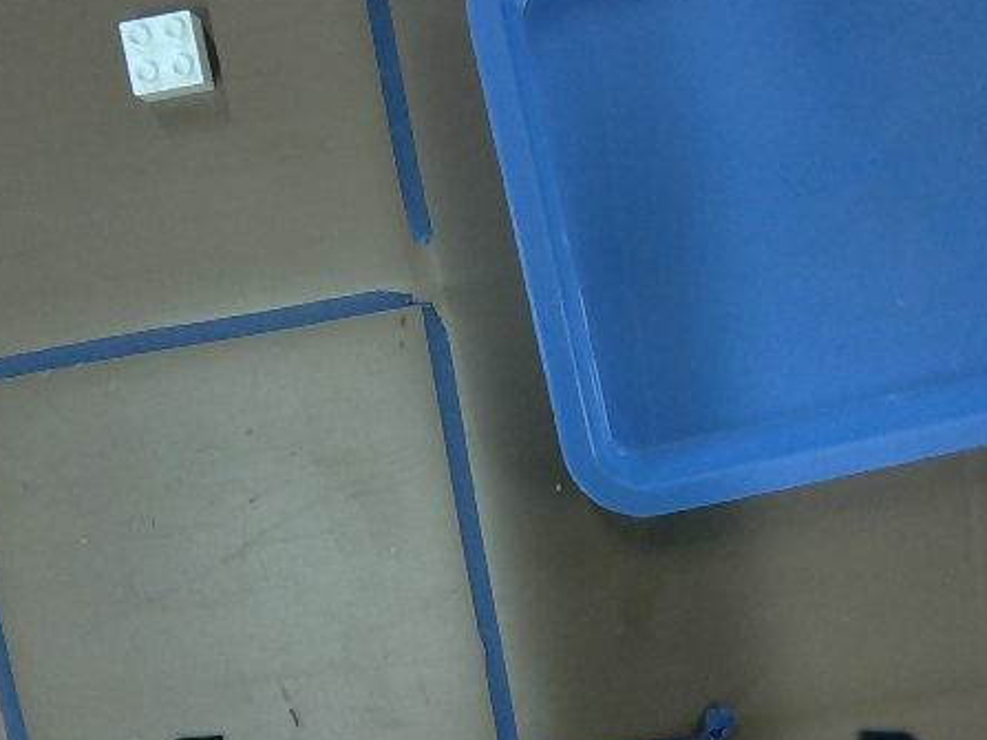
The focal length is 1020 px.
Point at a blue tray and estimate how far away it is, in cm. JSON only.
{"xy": [826, 102], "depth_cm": 46.5}
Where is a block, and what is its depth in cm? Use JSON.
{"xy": [164, 47], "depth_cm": 44.9}
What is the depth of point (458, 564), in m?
0.50
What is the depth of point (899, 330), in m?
0.48
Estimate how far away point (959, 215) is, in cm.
47.1
